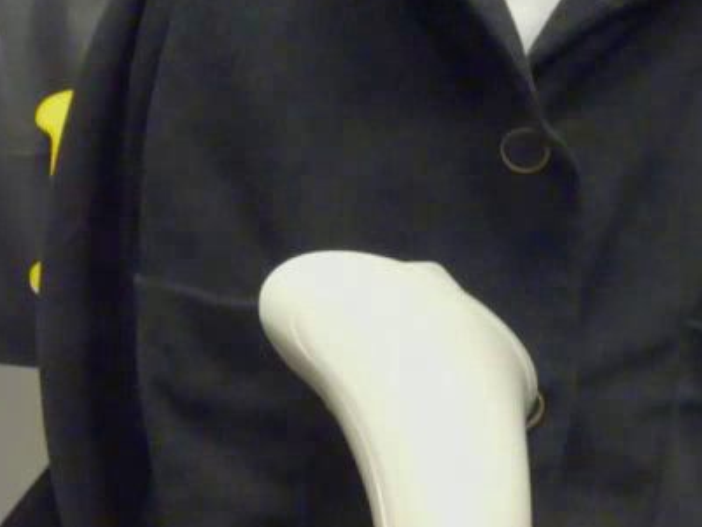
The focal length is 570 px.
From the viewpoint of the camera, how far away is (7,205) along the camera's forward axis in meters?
0.68

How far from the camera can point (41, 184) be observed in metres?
0.68

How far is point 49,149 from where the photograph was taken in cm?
67.7

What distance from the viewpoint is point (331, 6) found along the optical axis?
8.66 inches

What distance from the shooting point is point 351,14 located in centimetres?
22.0

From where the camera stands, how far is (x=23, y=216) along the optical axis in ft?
2.24

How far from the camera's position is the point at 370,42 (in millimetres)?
219

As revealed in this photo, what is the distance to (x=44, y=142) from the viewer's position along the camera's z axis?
675 mm
